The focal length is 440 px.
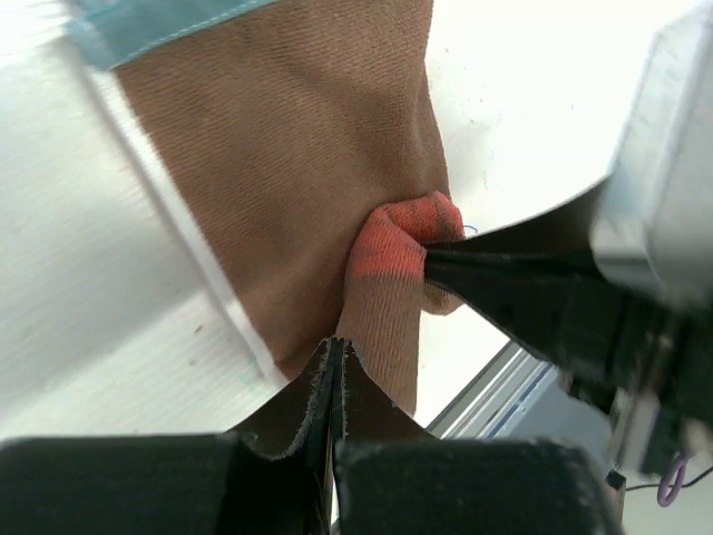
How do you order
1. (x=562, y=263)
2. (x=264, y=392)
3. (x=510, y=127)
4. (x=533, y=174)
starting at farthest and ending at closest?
(x=533, y=174) > (x=510, y=127) > (x=264, y=392) > (x=562, y=263)

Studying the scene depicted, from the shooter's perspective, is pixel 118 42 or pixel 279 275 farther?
pixel 279 275

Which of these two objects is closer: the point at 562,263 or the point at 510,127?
the point at 562,263

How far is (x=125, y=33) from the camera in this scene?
127 millimetres

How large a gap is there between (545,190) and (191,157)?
27.1 centimetres

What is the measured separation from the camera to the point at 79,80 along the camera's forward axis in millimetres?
131

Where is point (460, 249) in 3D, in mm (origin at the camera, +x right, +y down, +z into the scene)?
(38, -9, 173)

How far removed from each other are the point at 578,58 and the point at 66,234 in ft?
1.089

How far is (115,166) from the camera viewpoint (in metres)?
0.144

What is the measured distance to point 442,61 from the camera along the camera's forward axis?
0.735 ft

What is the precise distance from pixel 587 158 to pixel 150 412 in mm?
365

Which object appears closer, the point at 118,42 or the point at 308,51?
the point at 118,42

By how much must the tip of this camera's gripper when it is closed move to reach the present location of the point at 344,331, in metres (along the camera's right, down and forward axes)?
(0.001, -0.001, 0.019)

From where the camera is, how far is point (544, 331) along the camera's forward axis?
12.4cm

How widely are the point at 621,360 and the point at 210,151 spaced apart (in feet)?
0.450

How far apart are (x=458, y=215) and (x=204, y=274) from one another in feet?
0.383

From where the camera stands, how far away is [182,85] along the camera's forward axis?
5.48 inches

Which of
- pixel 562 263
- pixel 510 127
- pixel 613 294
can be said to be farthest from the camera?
pixel 510 127

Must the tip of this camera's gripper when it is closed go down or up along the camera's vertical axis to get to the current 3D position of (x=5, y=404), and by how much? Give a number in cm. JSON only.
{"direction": "down", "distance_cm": 2.0}

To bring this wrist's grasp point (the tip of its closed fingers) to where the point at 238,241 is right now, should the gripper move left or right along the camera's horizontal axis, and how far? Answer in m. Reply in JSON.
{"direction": "left", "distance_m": 0.039}

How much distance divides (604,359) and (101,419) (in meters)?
0.175

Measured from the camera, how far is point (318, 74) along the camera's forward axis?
15.5 centimetres

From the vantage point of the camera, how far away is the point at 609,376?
99 mm

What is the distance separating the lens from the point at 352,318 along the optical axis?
0.168 m

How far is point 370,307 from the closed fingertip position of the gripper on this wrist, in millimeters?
23

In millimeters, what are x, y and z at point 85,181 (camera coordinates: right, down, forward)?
(-91, -29, 140)

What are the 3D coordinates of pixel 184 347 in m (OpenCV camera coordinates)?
(-0.074, 0.032, 0.180)
